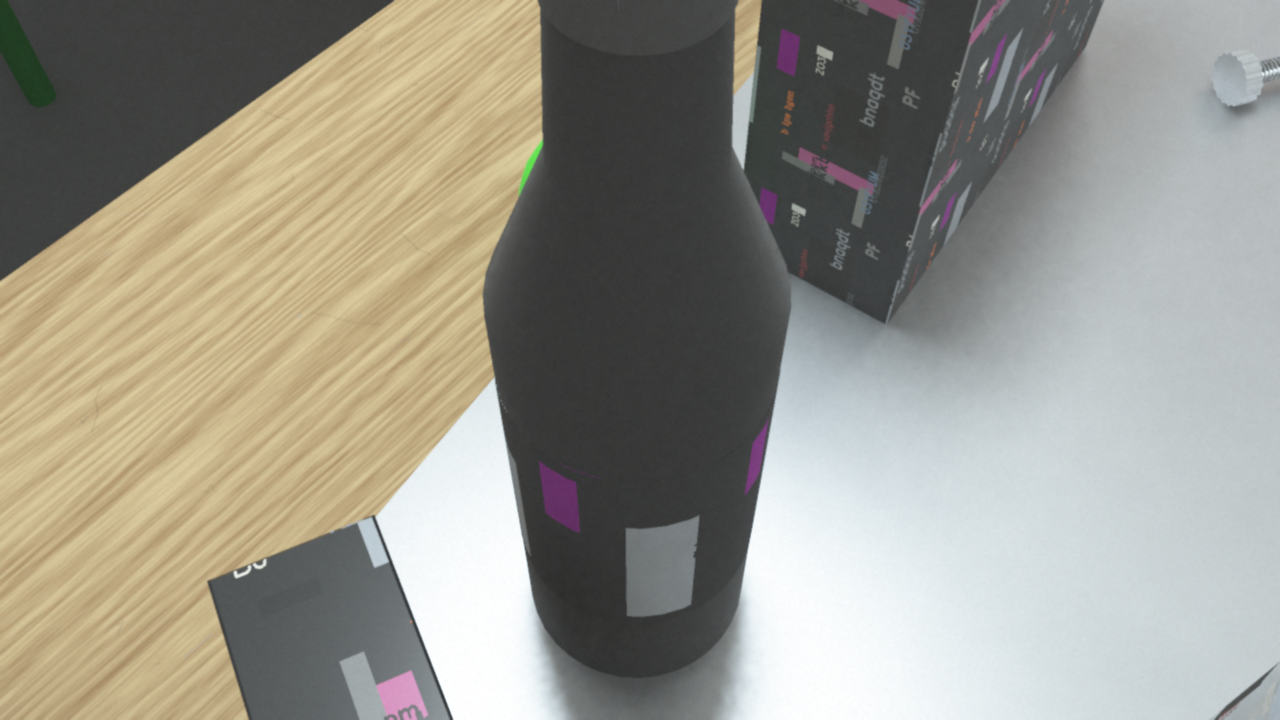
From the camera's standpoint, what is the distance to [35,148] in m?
1.257

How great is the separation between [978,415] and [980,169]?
0.082 metres

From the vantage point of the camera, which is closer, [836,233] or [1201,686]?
[1201,686]

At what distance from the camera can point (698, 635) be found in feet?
1.106

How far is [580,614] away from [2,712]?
16.1cm

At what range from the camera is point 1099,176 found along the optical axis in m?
0.448

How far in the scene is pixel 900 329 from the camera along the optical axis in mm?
413

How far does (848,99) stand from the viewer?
350 mm

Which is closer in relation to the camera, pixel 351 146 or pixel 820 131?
pixel 820 131

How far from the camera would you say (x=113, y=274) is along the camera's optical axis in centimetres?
42.5

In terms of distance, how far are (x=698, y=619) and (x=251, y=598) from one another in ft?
0.375

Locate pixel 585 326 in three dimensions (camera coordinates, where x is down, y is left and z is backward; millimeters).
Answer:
(-6, 9, -224)

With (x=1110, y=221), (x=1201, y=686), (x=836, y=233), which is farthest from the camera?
(x=1110, y=221)

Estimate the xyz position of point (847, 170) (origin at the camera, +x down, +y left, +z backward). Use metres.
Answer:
(-0.054, -0.060, -0.371)

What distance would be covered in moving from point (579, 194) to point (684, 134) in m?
0.022

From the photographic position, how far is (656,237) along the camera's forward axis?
211 millimetres

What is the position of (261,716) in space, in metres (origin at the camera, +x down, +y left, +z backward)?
(0.069, 0.074, -0.252)

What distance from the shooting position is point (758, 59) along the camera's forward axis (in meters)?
0.360

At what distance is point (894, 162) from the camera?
0.357 metres

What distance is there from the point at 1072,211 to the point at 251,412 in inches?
10.95

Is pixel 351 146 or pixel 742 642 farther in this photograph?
pixel 351 146

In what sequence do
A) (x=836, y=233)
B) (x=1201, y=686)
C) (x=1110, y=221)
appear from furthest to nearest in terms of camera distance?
(x=1110, y=221) > (x=836, y=233) > (x=1201, y=686)

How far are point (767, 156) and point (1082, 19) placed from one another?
13.7 centimetres
